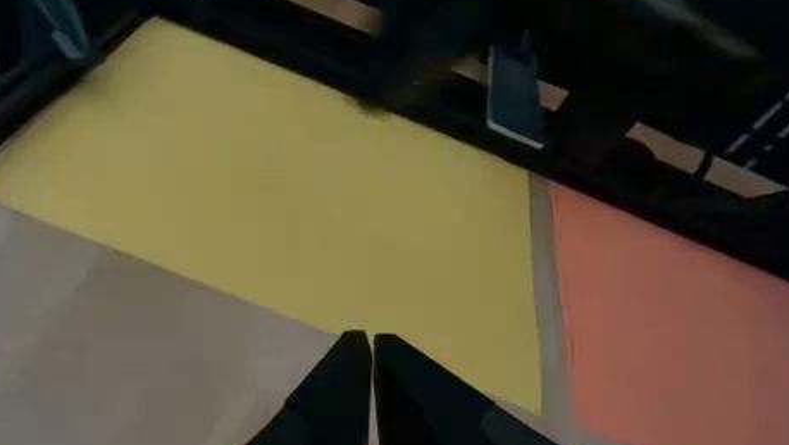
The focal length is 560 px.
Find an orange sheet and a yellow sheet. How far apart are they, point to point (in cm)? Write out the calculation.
Orange sheet: pixel (717, 354), depth: about 38.1 cm
Yellow sheet: pixel (204, 161), depth: about 35.1 cm
Difference in the image plane: about 37.0 cm
Depth difference = 38.1 - 35.1 = 3.0 cm
Straight-line distance = sqrt(difference in the image plane^2 + depth difference^2) = sqrt(37.0^2 + 3.0^2) = 37.1 cm
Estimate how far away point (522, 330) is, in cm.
34.1
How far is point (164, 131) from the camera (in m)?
0.36
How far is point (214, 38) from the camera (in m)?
0.45
